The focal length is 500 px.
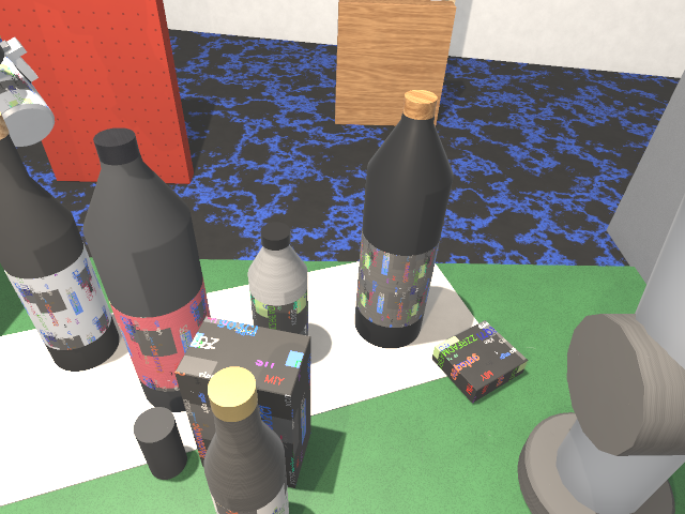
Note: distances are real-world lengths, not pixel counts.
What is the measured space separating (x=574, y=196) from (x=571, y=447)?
1784mm

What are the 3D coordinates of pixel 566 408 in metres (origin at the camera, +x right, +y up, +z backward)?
(0.259, -0.175, -0.582)

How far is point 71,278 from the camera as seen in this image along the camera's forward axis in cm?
51.5

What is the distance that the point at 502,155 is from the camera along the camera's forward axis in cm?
226.5

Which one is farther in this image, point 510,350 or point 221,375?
point 510,350

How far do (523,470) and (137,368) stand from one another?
403 millimetres

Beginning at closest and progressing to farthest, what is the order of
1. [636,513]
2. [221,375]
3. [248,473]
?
[221,375] < [248,473] < [636,513]

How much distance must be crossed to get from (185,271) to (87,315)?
0.18 meters

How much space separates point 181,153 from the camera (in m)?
1.90

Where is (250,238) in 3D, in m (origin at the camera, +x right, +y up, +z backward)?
(-0.319, 0.065, -1.758)

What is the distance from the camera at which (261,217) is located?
1.85m

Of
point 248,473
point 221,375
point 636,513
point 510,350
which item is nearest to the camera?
point 221,375

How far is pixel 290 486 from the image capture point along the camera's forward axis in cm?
49.8

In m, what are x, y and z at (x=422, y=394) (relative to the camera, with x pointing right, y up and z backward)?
(0.093, -0.160, -0.588)

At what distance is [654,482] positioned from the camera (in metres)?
0.41

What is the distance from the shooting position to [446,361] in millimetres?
596

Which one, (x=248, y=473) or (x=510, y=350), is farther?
(x=510, y=350)

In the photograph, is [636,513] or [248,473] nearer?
[248,473]

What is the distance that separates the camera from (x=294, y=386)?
0.40m

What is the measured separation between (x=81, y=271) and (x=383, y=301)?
1.071 feet

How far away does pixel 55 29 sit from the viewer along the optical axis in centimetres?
160.2

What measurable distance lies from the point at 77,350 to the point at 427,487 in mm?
409

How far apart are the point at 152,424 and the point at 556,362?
473 millimetres
